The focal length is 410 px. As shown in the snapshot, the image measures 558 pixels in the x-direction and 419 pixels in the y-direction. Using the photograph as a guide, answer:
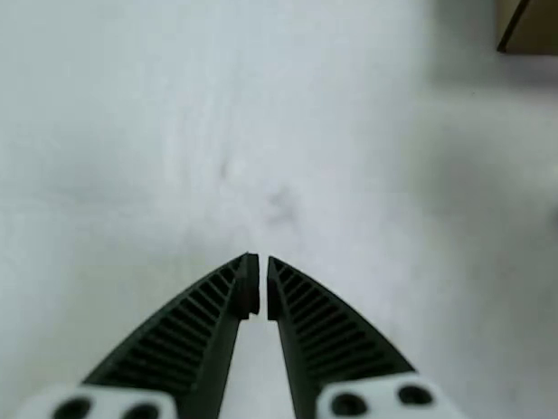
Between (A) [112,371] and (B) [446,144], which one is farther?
(B) [446,144]

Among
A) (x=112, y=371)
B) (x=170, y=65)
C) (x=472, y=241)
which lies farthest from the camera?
(x=170, y=65)

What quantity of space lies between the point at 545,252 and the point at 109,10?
255mm

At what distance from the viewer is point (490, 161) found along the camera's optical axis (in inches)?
6.90

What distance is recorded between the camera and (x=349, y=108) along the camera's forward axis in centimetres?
19.4

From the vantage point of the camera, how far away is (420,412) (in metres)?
0.068

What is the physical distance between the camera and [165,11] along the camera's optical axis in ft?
0.764

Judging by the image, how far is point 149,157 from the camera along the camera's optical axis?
0.198 metres

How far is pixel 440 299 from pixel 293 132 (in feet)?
0.316

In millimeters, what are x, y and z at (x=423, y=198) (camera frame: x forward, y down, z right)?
(173, -5, 61)

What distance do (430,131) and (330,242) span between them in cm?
6.8

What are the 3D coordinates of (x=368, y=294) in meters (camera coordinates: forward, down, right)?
(0.162, 0.034, 0.035)

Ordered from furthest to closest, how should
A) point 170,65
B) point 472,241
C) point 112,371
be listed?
1. point 170,65
2. point 472,241
3. point 112,371

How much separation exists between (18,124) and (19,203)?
0.048 meters

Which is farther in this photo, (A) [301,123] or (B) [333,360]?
(A) [301,123]

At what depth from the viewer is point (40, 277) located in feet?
0.601

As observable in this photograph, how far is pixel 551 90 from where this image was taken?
7.23 inches

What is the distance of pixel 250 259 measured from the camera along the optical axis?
12.6cm

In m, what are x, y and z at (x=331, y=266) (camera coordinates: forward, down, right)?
(0.168, 0.023, 0.022)

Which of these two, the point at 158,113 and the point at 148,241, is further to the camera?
the point at 158,113

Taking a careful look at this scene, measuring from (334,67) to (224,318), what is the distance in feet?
0.482

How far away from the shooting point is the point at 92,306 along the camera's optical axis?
0.175m

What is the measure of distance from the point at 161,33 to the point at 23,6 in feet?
0.330
